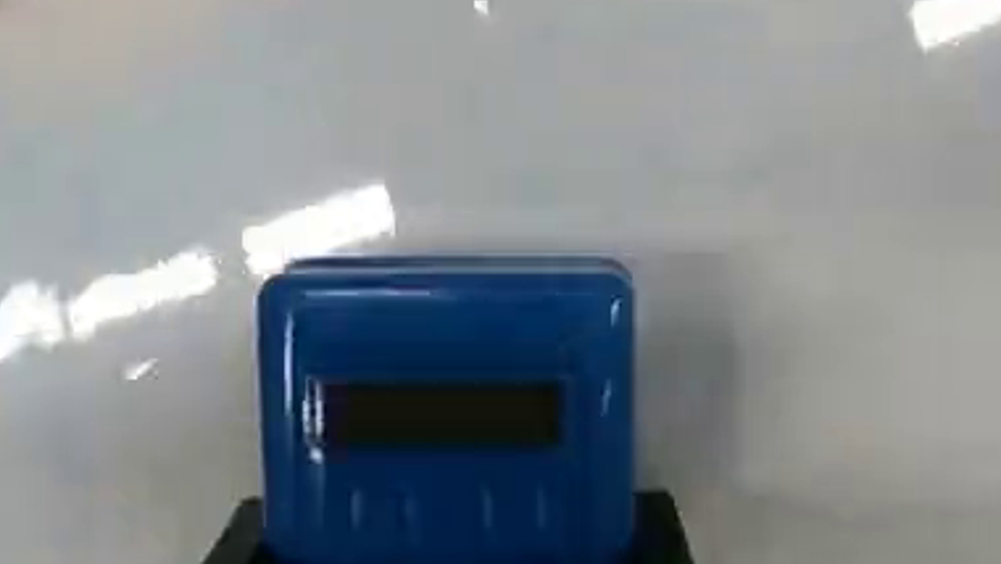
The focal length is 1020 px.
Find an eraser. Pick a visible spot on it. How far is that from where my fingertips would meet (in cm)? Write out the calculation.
Where the fingertips would meet: pixel (463, 530), depth ≈ 15.6 cm
Eraser: pixel (443, 407), depth ≈ 12.9 cm
Forward = object depth - fingertip depth = 12.9 - 15.6 = -2.7 cm
Right of the fingertips ≈ -0.1 cm
Down from the fingertips ≈ -2.5 cm
Total distance = √(forward² + right² + down²) = √((-2.7)² + (-0.1)² + (-2.5)²) = 3.7 cm
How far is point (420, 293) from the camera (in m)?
0.129
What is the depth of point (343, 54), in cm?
17.8
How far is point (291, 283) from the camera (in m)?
0.131
